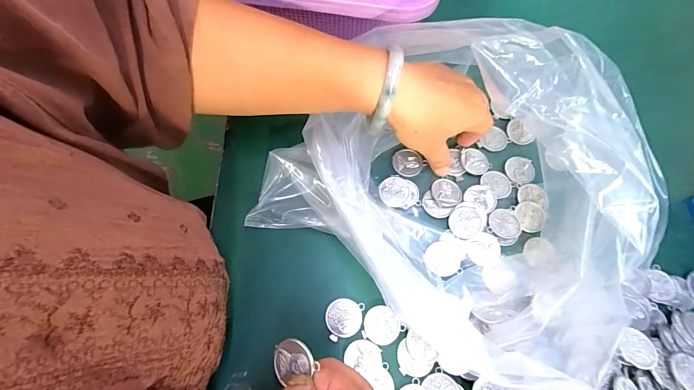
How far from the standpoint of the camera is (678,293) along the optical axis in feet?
0.968

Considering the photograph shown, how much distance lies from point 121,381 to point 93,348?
22 millimetres

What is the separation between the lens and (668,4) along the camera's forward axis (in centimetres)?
44.9

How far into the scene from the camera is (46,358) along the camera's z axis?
0.444 ft

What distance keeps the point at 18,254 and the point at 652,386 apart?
15.43 inches

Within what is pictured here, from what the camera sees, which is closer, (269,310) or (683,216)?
(269,310)

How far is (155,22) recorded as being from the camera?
0.207m

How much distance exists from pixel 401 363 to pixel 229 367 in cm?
13.4

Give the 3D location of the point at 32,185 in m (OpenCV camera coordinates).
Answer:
(-0.133, -0.004, 0.144)

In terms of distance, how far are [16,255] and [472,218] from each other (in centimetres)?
29.8

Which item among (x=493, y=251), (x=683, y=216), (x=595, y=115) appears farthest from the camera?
(x=683, y=216)

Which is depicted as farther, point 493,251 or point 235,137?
point 235,137

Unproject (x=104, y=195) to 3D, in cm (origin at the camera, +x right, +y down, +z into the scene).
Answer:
(-12.2, 0.0, 17.1)

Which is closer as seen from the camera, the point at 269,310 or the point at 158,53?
the point at 158,53

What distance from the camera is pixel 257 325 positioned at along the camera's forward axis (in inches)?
10.93

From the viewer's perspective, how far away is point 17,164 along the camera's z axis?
0.465 feet

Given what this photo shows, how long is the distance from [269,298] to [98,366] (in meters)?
0.145

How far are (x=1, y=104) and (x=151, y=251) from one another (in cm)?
8.8

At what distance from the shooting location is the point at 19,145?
14.4 cm

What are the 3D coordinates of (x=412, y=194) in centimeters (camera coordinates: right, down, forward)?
(6.1, 0.0, 31.7)

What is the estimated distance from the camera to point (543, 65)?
0.688ft

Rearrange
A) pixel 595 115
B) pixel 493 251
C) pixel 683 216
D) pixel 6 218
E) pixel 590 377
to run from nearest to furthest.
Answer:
pixel 6 218 → pixel 595 115 → pixel 590 377 → pixel 493 251 → pixel 683 216

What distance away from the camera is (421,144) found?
27.4 centimetres
